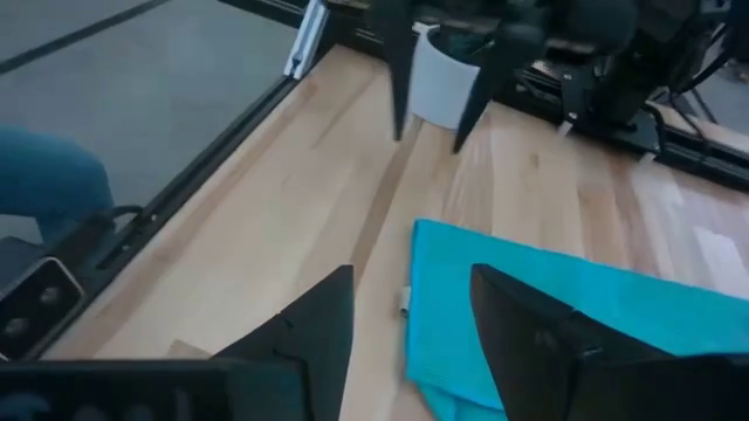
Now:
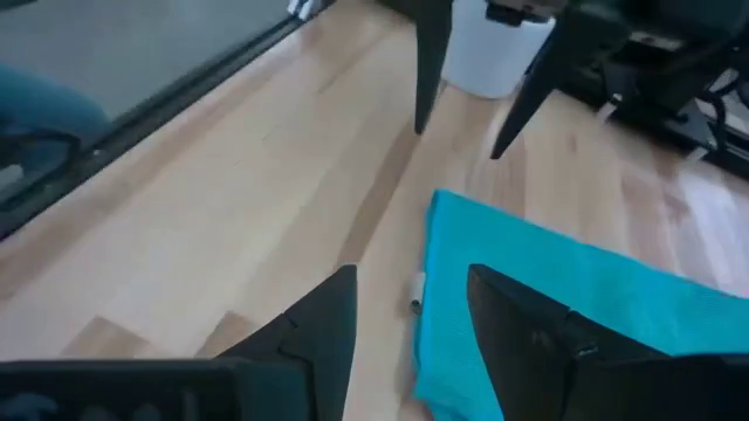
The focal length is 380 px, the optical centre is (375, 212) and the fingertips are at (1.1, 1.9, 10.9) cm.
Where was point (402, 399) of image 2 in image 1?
[398, 382]
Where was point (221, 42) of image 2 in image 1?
[234, 110]
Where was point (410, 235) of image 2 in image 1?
[397, 257]
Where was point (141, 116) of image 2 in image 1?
[182, 182]
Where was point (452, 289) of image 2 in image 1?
[433, 297]
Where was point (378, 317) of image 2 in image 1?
[376, 323]
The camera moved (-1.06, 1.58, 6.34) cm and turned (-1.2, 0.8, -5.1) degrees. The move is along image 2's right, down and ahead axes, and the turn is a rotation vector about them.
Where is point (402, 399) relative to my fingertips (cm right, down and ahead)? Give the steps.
Match in image 1: (398, 382)
Lens distortion: small
With the camera's turn undone = (398, 382) rotated by (1.2, -0.8, 5.1) degrees = (378, 374)
Shift in y = 374 − 399 = -25 px
Pixels from centre = 374 − 212 = 162 px
Depth = (focal length × move down − pixels from centre × move ahead) / shift = (380 × 1.58 − 162 × 6.34) / (-25) = (600.4 − 1027.08) / (-25) = -426.68 / (-25) = 17.1 cm
Right of the camera = (x − centre x) × depth / focal length = (402 − 375) × 17.1 / 380 = 1.2 cm
Down from the camera = (y − centre y) × depth / focal length = (399 − 212) × 17.1 / 380 = 8.4 cm
From the fingertips = (right, down, depth) − fingertips = (1.2, 8.4, 17.1) − (1.1, 1.9, 10.9) = (0.1, 6.5, 6.2) cm
Would the fingertips close on that exact spot? no
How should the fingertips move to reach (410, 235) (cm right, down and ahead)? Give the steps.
Match in image 1: (397, 257)
Lens distortion: small
With the camera's turn undone = (397, 257) rotated by (1.2, -0.8, 5.1) degrees = (388, 250)
Shift in x = 388 − 410 = -22 px
Pixels from centre = 388 − 375 = 13 px
Depth = (focal length × move right − pixels from centre × move ahead) / shift = (380 × (-1.06) − 13 × 6.34) / (-22) = (-402.8 − 82.42) / (-22) = -485.22 / (-22) = 22.1 cm
Right of the camera = (x − centre x) × depth / focal length = (410 − 375) × 22.1 / 380 = 2.0 cm
Down from the camera = (y − centre y) × depth / focal length = (235 − 212) × 22.1 / 380 = 1.3 cm
From the fingertips = (right, down, depth) − fingertips = (2.0, 1.3, 22.1) − (1.1, 1.9, 10.9) = (0.9, -0.6, 11.2) cm
Would the fingertips close on that exact spot? no
